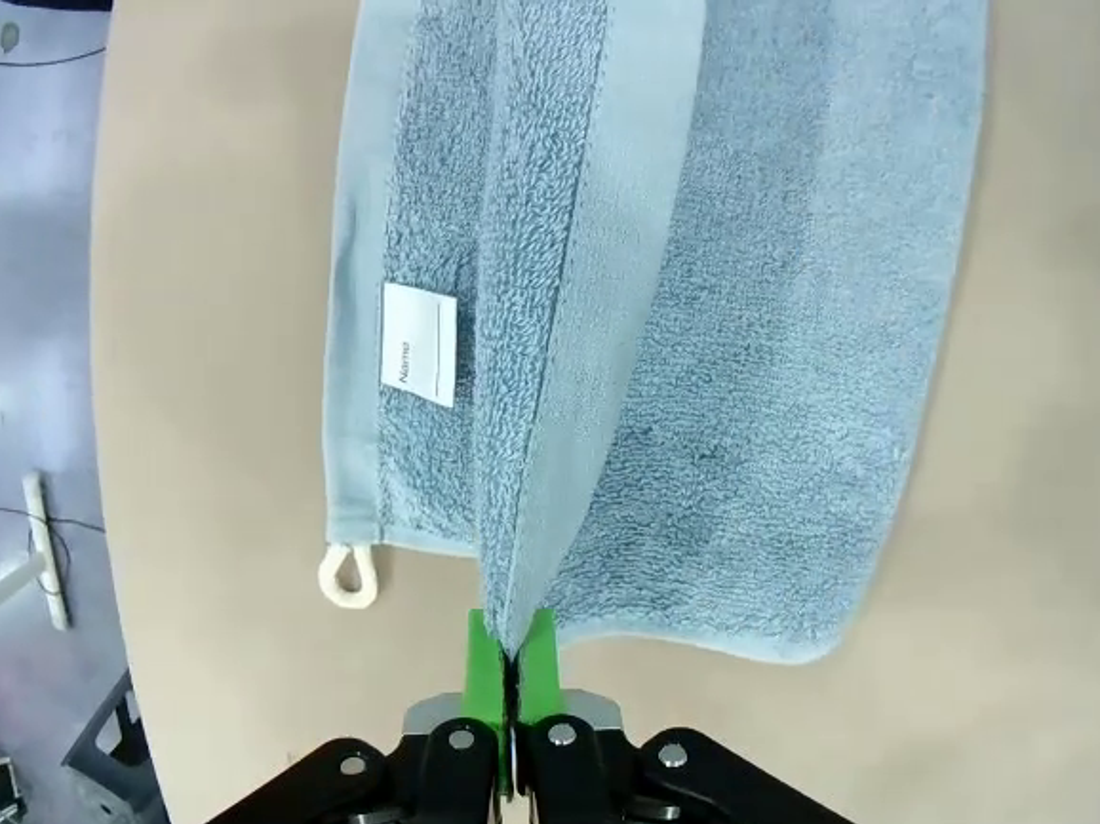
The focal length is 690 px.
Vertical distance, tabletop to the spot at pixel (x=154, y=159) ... 0.000 metres
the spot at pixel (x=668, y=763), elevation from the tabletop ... 0.113 metres
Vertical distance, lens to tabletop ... 0.189 metres
